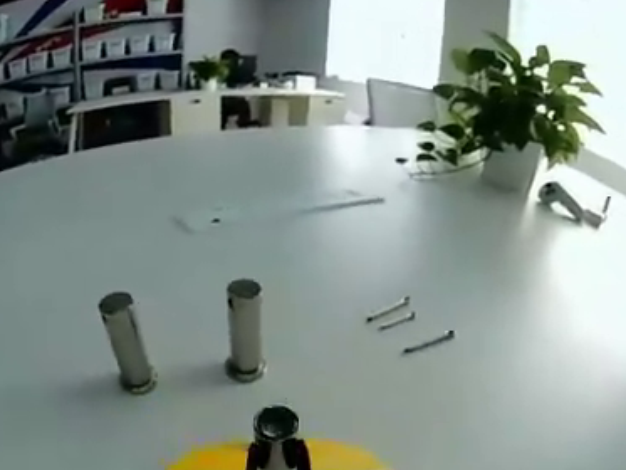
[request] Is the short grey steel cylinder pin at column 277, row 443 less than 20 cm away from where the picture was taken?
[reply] Yep.
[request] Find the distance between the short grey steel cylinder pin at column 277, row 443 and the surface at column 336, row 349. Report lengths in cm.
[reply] 15.5
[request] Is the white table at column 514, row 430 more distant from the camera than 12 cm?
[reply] Yep.
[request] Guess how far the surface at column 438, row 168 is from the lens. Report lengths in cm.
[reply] 77.5
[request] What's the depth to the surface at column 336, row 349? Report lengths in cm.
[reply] 24.2
